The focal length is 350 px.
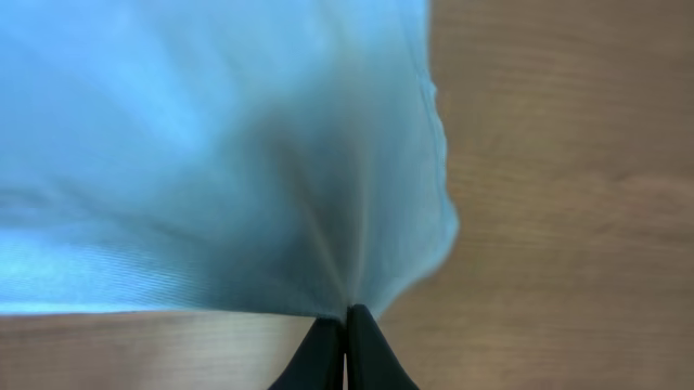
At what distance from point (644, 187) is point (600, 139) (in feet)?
0.25

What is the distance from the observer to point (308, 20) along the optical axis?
0.28 metres

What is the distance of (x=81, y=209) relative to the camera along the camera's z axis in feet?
0.93

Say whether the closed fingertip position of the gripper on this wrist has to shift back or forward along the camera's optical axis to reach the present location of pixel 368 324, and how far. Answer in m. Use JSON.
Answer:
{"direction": "back", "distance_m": 0.017}

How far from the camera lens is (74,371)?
329 mm

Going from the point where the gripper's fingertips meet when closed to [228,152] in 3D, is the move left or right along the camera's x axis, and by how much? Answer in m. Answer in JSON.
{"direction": "left", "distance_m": 0.097}

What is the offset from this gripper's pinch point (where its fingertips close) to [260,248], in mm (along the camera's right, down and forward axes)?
(-73, 14, 216)

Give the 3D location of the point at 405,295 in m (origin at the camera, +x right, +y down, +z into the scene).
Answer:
(0.061, 0.101, 0.350)

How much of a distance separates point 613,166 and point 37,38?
1.691 feet

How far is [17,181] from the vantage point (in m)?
0.27

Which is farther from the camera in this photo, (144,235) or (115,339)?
(115,339)

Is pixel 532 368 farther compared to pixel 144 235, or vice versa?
pixel 532 368

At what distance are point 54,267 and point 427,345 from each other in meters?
0.35

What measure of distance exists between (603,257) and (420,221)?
0.682 ft

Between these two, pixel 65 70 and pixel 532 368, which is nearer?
pixel 65 70

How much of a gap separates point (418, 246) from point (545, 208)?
135mm

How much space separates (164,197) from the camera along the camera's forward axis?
0.961 ft

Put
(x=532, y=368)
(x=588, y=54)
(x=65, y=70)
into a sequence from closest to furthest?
1. (x=65, y=70)
2. (x=588, y=54)
3. (x=532, y=368)

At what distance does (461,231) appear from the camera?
0.34 meters

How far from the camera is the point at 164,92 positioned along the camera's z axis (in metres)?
0.28

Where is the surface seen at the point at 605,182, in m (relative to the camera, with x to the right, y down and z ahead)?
(0.261, -0.011, 0.348)

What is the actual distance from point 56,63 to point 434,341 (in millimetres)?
417

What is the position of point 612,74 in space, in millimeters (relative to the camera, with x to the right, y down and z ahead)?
(251, -112, 326)

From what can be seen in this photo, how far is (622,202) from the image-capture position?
0.35 m

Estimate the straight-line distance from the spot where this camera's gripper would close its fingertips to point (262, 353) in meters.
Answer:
0.29

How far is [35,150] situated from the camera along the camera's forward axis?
0.894 ft

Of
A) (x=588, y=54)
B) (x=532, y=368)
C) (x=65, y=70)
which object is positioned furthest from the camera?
(x=532, y=368)
